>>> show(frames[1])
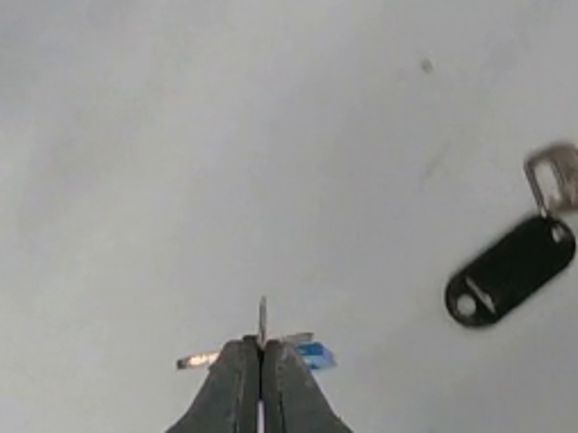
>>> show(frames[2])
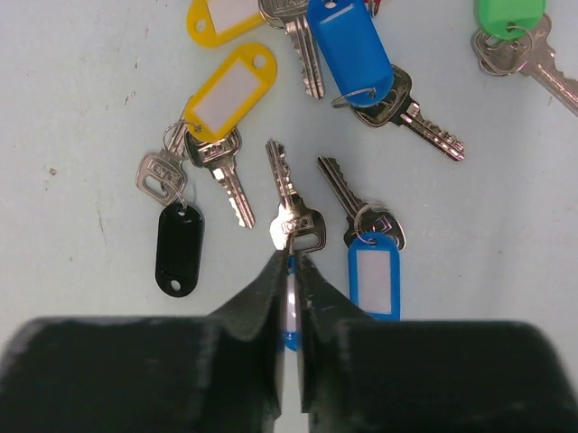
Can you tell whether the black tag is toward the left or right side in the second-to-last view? Right
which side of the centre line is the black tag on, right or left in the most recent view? Left
